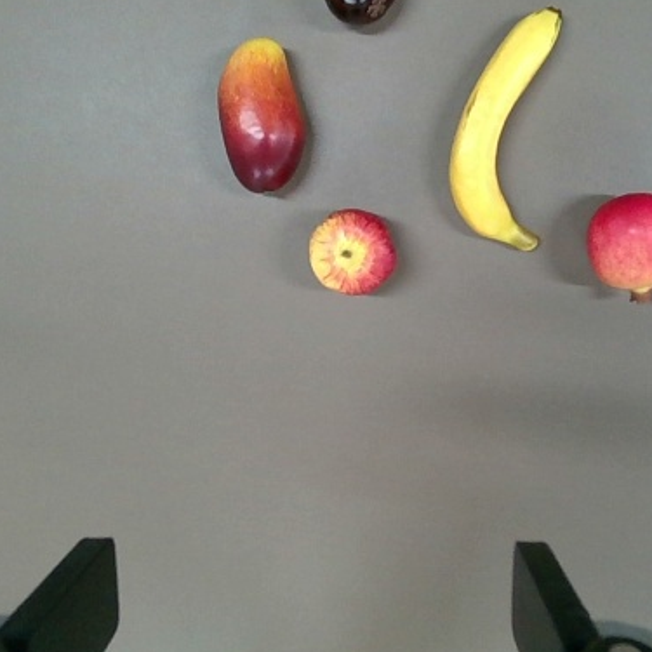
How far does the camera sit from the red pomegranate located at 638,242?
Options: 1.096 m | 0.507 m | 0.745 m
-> 0.507 m
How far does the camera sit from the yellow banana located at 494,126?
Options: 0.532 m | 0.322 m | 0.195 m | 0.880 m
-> 0.532 m
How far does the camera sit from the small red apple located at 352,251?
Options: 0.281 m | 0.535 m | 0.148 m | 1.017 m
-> 0.535 m
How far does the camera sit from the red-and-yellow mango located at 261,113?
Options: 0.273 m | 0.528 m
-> 0.528 m
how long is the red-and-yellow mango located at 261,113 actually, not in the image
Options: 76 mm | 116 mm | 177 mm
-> 116 mm
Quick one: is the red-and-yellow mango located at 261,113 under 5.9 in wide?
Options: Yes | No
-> Yes
